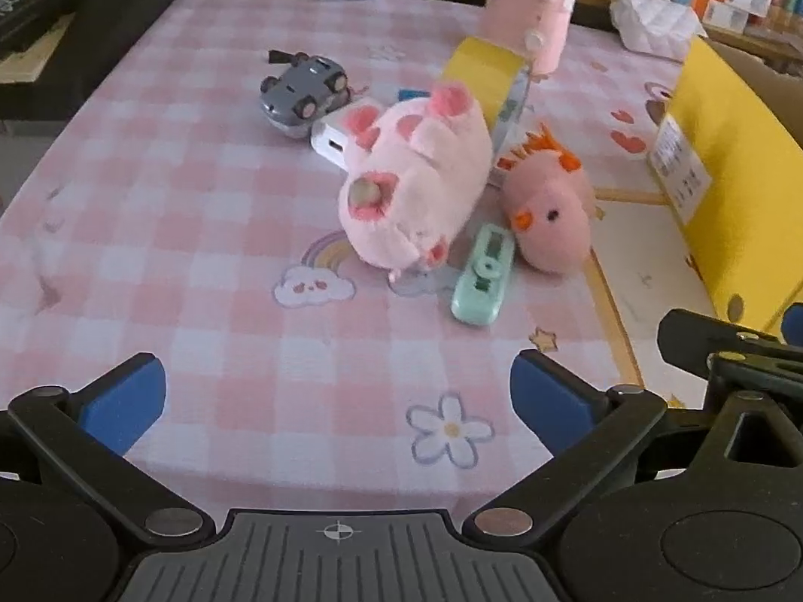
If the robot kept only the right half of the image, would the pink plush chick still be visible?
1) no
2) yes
2

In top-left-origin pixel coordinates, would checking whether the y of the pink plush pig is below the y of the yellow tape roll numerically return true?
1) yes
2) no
2

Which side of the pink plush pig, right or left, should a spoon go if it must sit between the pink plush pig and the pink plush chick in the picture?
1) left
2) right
2

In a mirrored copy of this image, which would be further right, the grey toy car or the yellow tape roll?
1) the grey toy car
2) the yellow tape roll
1

